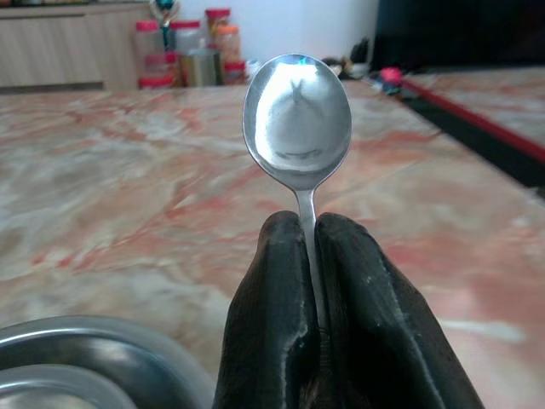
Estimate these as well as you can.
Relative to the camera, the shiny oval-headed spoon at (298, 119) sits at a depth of 12 cm.
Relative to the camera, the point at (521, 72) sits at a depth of 82 cm.
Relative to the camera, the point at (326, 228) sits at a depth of 9 cm.
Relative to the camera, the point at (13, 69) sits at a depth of 82 cm.
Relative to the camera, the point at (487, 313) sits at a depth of 21 cm.
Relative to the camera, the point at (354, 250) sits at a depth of 7 cm.
